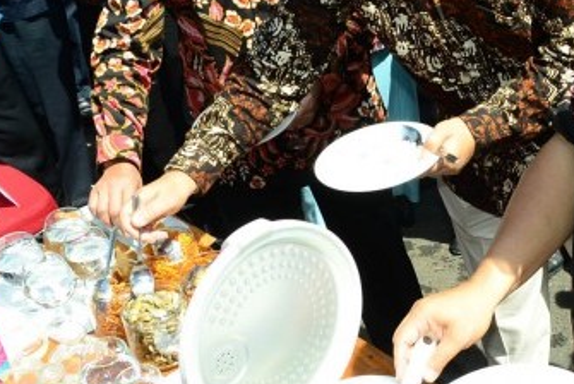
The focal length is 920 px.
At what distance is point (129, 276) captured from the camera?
197cm

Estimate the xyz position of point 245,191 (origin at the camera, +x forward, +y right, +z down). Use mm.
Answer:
(2582, -108, -3)

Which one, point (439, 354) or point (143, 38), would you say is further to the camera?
point (143, 38)

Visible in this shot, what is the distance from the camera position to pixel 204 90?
260 centimetres

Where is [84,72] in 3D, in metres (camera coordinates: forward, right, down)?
(4.06, -0.85, -0.51)

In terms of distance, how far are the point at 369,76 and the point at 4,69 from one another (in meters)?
1.57

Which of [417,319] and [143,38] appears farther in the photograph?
[143,38]

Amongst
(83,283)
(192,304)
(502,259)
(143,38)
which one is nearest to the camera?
(192,304)

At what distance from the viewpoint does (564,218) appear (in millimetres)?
1608

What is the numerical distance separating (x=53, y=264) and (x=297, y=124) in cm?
72

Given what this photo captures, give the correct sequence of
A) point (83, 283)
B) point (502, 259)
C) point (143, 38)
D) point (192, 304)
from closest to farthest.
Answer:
point (192, 304) → point (502, 259) → point (83, 283) → point (143, 38)

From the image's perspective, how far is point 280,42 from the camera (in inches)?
86.2

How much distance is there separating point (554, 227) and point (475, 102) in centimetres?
63

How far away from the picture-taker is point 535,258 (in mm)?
1603

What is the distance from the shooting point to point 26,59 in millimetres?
3479

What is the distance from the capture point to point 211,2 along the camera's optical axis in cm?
234

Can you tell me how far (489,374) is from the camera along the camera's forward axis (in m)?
1.17

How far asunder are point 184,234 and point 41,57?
65.4 inches

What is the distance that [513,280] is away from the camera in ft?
5.07

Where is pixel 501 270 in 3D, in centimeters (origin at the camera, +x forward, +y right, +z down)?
(155, 37, 13)

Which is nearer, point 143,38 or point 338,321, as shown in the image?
point 338,321

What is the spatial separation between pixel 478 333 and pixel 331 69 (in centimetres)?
109

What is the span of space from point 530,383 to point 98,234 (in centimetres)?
120
